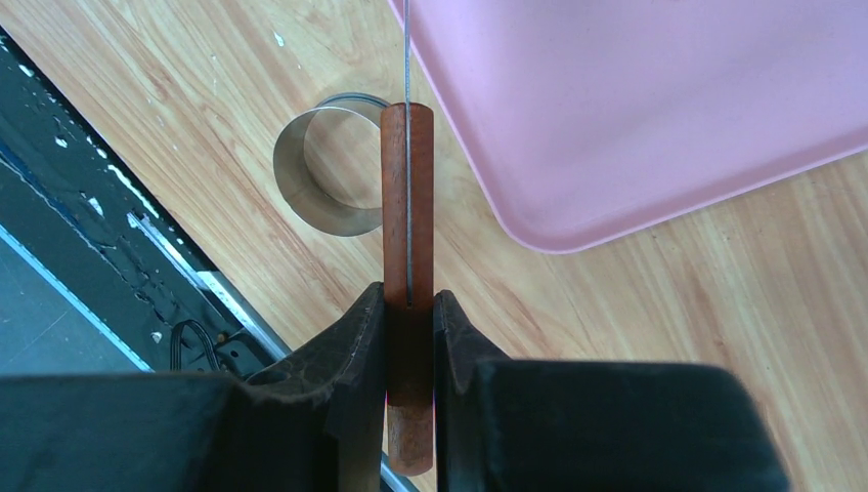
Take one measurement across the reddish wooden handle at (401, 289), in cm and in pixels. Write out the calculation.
True size ≈ 1.3 cm
Edges: (384, 289), (432, 289)
Size in pixels = 432 - 384 = 48 px
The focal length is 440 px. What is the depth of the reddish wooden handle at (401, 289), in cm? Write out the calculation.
Distance = focal length * true size / size in pixels = 440 * 1.3 / 48 = 11.9 cm
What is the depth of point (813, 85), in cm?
19.1
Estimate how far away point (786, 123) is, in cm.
19.9
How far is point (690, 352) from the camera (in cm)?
26.4
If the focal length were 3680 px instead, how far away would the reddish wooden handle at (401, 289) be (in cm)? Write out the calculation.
Distance = focal length * true size / size in pixels = 3680 * 1.3 / 48 = 99.7 cm
